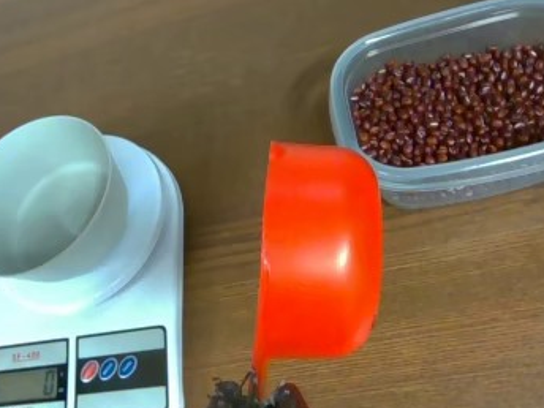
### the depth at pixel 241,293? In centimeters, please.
36 centimetres

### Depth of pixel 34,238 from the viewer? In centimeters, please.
37 centimetres

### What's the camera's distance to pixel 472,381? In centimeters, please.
30 centimetres

